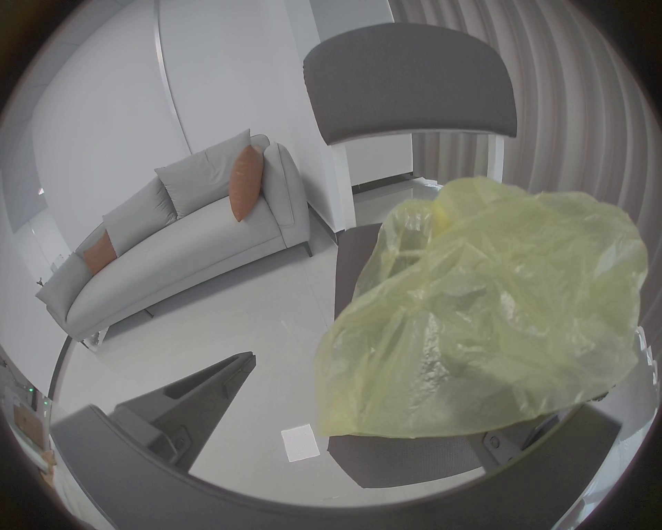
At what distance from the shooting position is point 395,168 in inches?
66.17

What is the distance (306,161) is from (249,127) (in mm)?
707

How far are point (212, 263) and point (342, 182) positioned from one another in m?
0.817

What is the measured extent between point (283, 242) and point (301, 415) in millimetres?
779

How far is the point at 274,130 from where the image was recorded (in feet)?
3.977

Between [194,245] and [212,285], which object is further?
[212,285]

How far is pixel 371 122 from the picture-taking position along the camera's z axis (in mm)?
239

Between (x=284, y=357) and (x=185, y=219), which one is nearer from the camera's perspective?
(x=284, y=357)

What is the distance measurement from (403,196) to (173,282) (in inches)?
72.14

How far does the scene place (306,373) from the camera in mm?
558

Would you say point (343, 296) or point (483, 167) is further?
point (483, 167)

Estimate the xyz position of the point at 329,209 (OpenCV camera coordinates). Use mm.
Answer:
(-7, -317, 1001)

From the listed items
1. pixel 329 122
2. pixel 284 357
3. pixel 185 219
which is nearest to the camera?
pixel 329 122

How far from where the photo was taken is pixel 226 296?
936 millimetres

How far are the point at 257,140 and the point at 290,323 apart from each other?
52.52 inches

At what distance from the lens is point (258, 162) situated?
669mm

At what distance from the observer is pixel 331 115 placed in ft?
0.784

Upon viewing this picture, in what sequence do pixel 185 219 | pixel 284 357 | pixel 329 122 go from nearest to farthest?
pixel 329 122 → pixel 284 357 → pixel 185 219

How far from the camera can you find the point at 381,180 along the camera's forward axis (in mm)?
1737

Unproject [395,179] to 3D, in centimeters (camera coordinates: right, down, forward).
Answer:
(71.1, -93.5, 177.3)

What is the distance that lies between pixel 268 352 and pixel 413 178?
7.023 feet

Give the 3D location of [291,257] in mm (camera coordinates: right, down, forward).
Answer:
(-246, -47, 1109)

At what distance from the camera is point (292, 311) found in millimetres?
781
